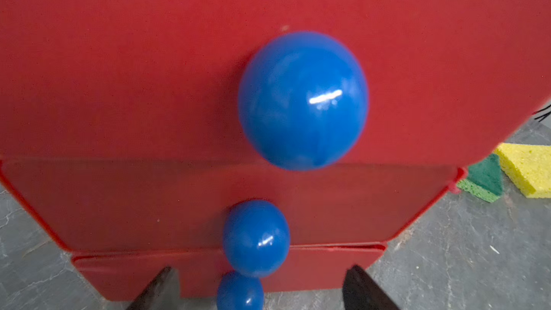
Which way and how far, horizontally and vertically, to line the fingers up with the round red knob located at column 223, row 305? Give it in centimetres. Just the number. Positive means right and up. Not found.
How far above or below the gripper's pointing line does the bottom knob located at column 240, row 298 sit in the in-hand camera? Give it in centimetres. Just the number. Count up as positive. -6.0
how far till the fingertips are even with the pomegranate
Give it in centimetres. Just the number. No pomegranate in this image.
